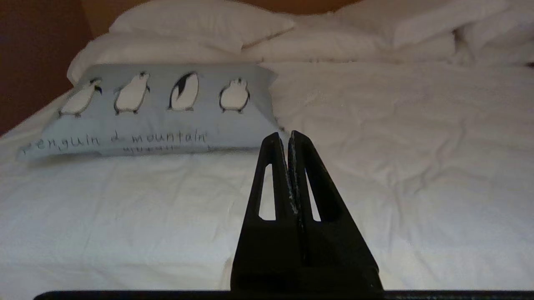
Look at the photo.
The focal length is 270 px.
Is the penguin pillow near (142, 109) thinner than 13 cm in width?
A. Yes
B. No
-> B
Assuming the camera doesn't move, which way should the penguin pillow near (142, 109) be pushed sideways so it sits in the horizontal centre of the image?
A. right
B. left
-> A
